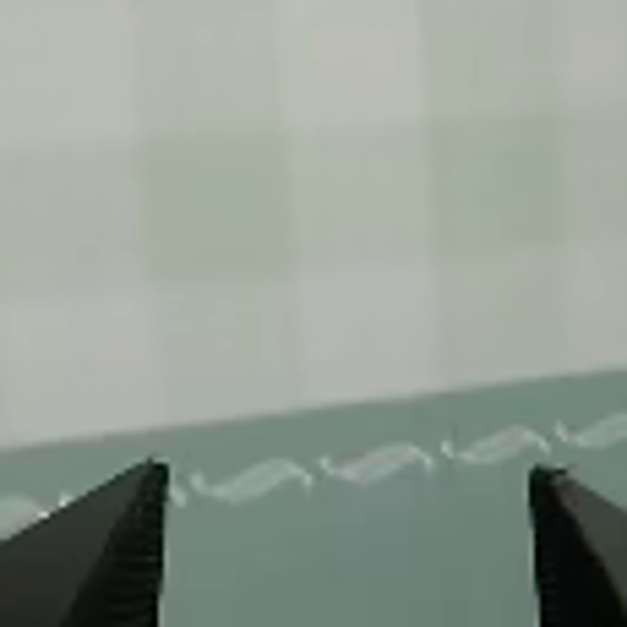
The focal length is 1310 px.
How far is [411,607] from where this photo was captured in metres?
0.369

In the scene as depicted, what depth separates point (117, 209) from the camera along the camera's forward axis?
336 mm

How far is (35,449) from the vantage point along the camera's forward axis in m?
0.338

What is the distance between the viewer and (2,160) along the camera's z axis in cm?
32.9

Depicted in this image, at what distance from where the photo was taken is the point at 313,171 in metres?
0.347

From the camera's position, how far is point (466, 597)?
1.222ft

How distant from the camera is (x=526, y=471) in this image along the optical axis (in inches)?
14.63

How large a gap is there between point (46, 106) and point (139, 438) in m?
0.088

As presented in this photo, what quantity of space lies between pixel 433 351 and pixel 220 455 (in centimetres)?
6.5

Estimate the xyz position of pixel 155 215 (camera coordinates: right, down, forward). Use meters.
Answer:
(-0.041, -0.025, 0.339)

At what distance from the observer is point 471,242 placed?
14.15 inches

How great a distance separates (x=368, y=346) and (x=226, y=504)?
0.057 metres

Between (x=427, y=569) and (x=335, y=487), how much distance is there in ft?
0.121

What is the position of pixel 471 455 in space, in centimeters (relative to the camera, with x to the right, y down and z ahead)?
(4.5, 4.0, 36.8)

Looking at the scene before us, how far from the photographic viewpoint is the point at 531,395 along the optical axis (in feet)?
1.213

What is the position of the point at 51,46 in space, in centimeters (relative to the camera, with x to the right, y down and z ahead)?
(-6.5, -6.6, 32.8)

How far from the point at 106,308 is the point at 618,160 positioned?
0.148 metres

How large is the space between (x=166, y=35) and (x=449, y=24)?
7.6cm
